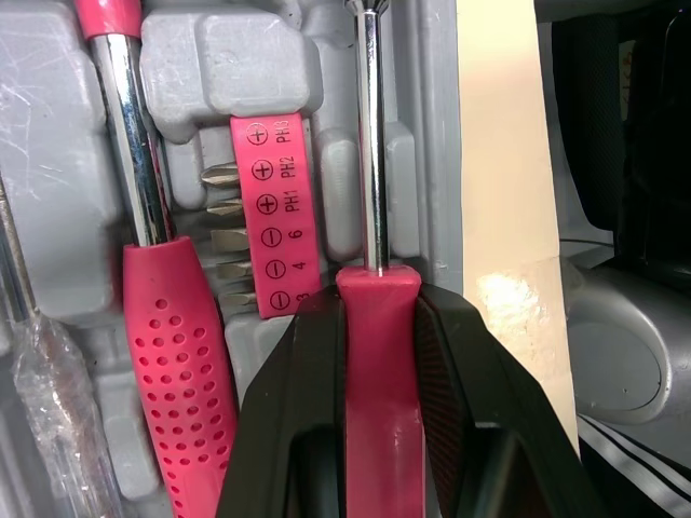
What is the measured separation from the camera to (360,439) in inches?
3.69

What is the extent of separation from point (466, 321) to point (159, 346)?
6.9 cm

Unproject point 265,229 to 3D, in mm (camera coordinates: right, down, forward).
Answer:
(-17, -8, 95)

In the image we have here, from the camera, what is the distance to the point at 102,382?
0.104 metres

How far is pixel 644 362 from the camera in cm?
22.7

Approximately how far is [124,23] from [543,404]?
0.102m

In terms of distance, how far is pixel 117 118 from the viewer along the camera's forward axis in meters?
0.086

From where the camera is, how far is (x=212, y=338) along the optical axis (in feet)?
0.333

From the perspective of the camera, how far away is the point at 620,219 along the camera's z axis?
270mm

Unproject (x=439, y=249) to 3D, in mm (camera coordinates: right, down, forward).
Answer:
(23, -3, 101)

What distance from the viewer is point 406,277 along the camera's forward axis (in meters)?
0.088

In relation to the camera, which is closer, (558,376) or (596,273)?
(558,376)

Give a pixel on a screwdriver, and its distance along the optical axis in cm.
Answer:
(378,367), 8.9 cm

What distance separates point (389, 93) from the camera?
3.81 inches

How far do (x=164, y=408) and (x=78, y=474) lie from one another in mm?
32

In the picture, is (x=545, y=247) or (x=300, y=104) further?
(x=545, y=247)

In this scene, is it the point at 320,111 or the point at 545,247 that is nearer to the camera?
the point at 320,111

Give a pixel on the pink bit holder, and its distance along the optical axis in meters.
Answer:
[263, 205], 0.093 meters

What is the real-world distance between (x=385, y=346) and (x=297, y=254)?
0.029 meters
